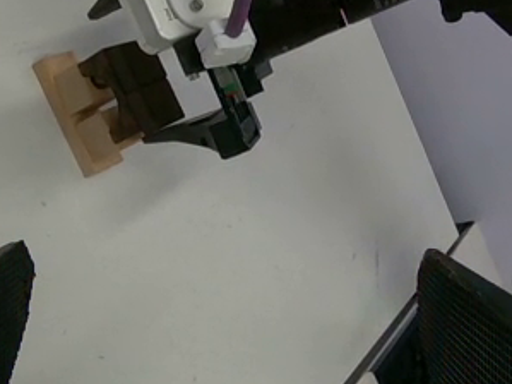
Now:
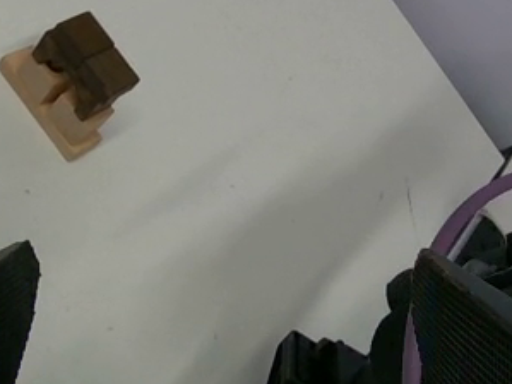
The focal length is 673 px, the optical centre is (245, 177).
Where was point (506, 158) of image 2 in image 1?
[460, 233]
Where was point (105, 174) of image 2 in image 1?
[117, 195]
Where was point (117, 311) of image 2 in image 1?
[110, 339]
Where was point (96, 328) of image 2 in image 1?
[88, 355]
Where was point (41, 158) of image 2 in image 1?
[61, 170]
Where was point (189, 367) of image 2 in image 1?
out of view
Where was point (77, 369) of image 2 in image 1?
out of view
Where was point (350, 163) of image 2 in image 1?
[332, 219]
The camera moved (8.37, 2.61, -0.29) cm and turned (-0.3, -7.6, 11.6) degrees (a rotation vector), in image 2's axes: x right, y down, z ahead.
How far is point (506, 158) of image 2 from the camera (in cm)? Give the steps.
Match in image 1: (460, 233)
Lens distortion: small
Corrected for the turn = (460, 233) rotated by (0.3, 7.6, -11.6) degrees = (570, 176)
Shift in x = 570 − 506 = 64 px
Pixels from centre = 570 − 245 = 325 px
Depth = (focal length × move right − pixels from centre × move ahead) ÷ shift = (673 × 8.37 − 325 × (-0.29)) ÷ 64 = (5633.01 − (-94.25)) ÷ 64 = 5727.26 ÷ 64 = 89.5 cm
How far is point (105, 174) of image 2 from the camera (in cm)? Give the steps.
Match in image 1: (117, 195)
Lens distortion: small
Corrected for the turn = (117, 195) rotated by (0.3, 7.6, -11.6) degrees = (213, 207)
Shift in x = 213 − 105 = 108 px
Pixels from centre = 213 − 245 = -32 px
Depth = (focal length × move right − pixels from centre × move ahead) ÷ shift = (673 × 8.37 − (-32) × (-0.29)) ÷ 108 = (5633.01 − 9.28) ÷ 108 = 5623.73 ÷ 108 = 52.1 cm
